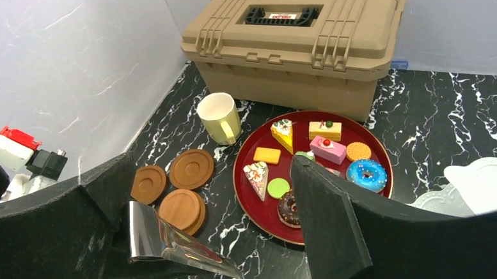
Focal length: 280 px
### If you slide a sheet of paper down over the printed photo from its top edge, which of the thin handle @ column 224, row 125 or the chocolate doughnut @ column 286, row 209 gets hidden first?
The thin handle

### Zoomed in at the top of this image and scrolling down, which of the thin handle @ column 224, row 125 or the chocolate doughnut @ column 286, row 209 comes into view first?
The thin handle

